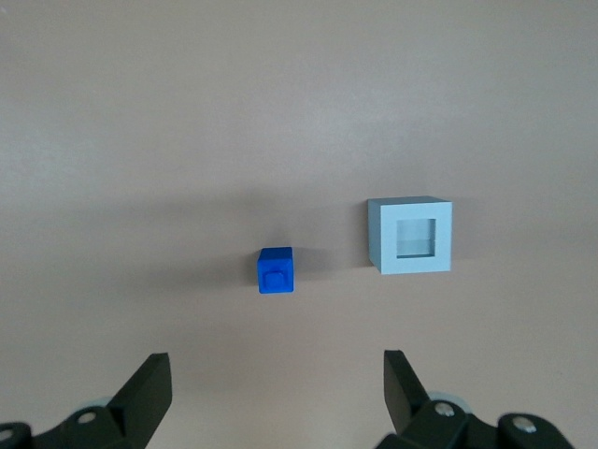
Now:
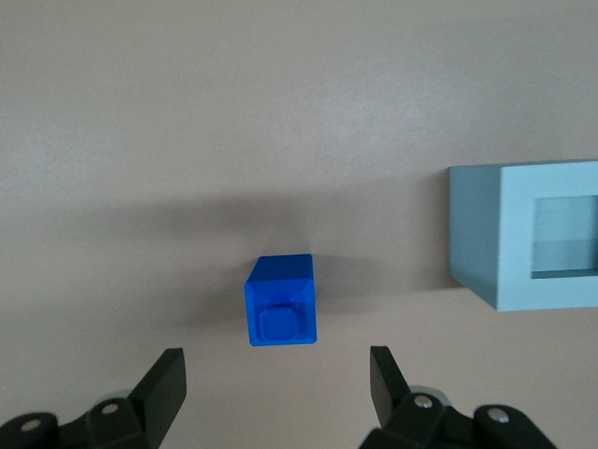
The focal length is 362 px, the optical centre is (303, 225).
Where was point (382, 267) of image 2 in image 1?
[331, 254]
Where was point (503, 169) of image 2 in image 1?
[381, 206]
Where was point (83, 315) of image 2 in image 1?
[159, 282]
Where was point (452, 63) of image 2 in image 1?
[368, 143]
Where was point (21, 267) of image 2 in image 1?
[125, 253]
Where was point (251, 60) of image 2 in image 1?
[259, 140]
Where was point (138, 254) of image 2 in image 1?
[193, 246]
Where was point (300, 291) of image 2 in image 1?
[285, 264]
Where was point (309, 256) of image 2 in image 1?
[290, 248]
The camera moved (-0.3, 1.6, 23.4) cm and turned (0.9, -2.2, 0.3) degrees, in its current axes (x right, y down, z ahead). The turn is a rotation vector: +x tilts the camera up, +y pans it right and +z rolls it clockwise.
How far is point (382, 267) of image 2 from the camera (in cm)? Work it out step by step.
In image 1: (331, 254)
Lens distortion: small
Corrected for the turn = (331, 254) rotated by (-0.9, 2.2, -0.3) degrees = (345, 260)
Parallax in x = 345 - 382 = -37 px
Pixels from centre = 345 - 303 = 42 px
Depth = (focal length * move right - pixels from centre * move ahead) / parallax = (362 * (-0.3) - 42 * 23.4) / (-37) = (-108.6 - 982.8) / (-37) = -1091.4 / (-37) = 29.5 cm
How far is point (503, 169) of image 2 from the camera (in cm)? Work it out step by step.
In image 1: (381, 206)
Lens distortion: small
Corrected for the turn = (381, 206) rotated by (-0.9, 2.2, -0.3) degrees = (396, 211)
Parallax in x = 396 - 503 = -107 px
Pixels from centre = 396 - 303 = 93 px
Depth = (focal length * move right - pixels from centre * move ahead) / parallax = (362 * (-0.3) - 93 * 23.4) / (-107) = (-108.6 - 2176.2) / (-107) = -2284.8 / (-107) = 21.4 cm
